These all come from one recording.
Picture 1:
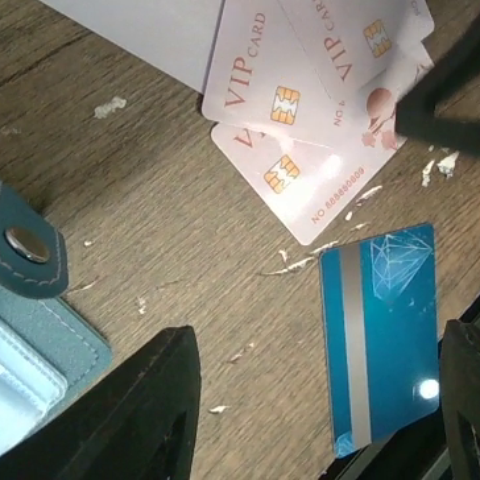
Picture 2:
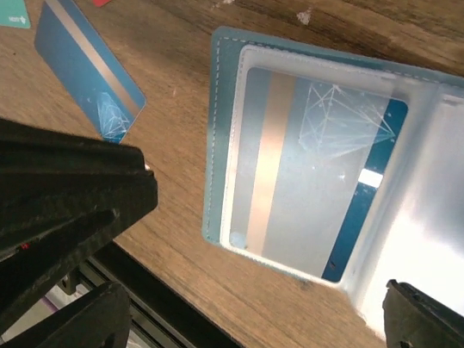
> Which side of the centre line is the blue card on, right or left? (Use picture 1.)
right
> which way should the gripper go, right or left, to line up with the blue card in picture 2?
left
